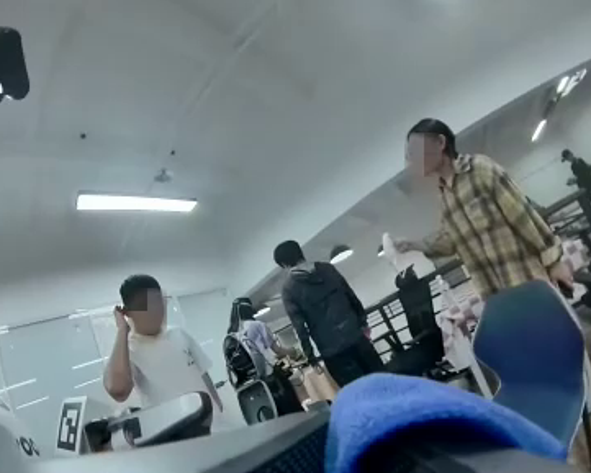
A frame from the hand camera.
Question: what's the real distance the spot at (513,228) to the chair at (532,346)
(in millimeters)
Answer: About 476 millimeters

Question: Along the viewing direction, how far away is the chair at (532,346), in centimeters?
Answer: About 57.2 centimeters

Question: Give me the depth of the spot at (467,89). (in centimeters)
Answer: About 222.7 centimeters

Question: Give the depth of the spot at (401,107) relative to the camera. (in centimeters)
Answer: About 270.5 centimeters

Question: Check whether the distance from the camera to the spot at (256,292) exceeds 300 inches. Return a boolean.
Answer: False

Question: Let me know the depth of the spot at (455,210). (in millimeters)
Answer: About 976 millimeters

